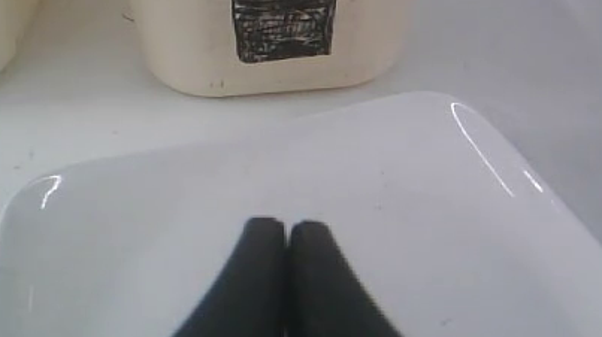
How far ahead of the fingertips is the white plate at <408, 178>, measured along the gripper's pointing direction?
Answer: about 228mm
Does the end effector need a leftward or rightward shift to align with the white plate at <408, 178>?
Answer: right
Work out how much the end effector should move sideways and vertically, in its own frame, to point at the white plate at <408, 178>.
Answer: right by 65mm, down by 110mm
